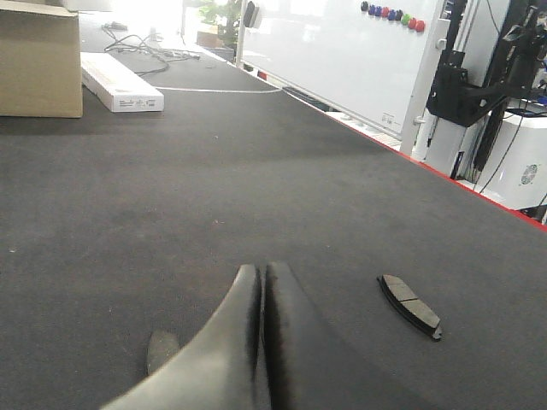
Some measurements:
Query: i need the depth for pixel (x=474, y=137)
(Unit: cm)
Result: It's 168.0 centimetres away.
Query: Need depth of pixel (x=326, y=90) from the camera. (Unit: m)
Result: It's about 1.498 metres away.
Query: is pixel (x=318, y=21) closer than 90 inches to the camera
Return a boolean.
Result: true
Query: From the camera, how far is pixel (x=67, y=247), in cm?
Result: Around 56.3 centimetres.
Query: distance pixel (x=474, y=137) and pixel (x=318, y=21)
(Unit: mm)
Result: My estimate is 770 millimetres.
